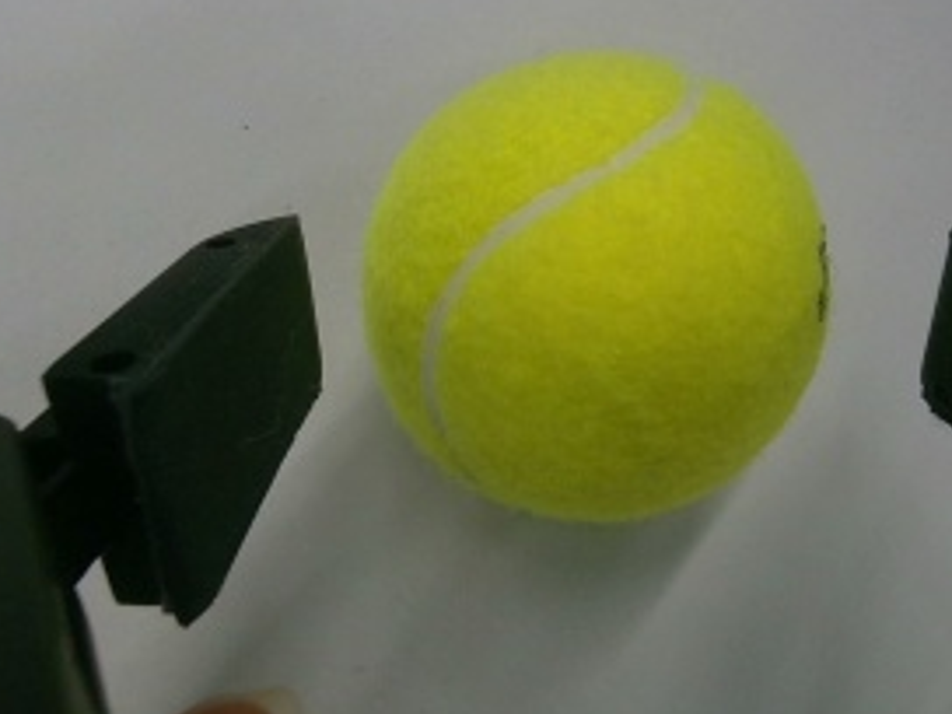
* **the yellow tennis ball at [596, 285] width estimate:** 6 cm
* **distance from camera to the yellow tennis ball at [596, 285]:** 8 cm
